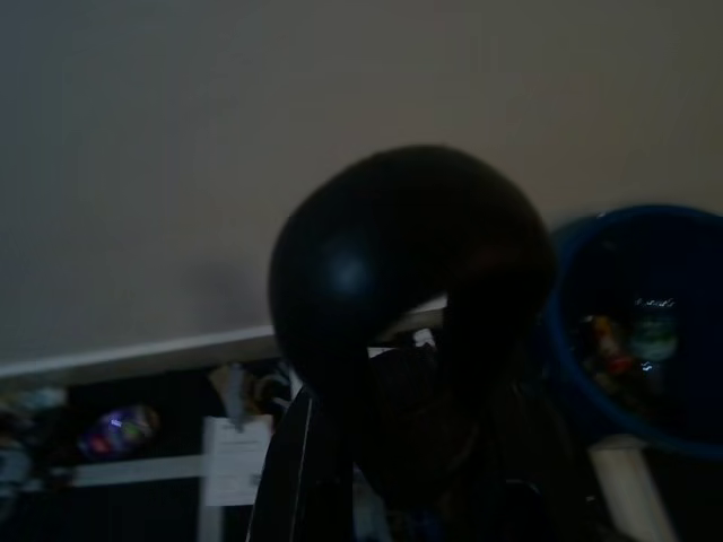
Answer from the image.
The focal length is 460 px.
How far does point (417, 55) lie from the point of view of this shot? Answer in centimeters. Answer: Close to 34.6 cm.
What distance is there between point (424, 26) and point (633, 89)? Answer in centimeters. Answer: My estimate is 19.8 cm.
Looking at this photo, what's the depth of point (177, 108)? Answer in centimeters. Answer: 36.4 cm.
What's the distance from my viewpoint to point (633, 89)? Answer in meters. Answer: 0.389 m or so.
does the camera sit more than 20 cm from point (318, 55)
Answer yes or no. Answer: yes
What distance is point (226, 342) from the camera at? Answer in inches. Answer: Close to 26.6 in.
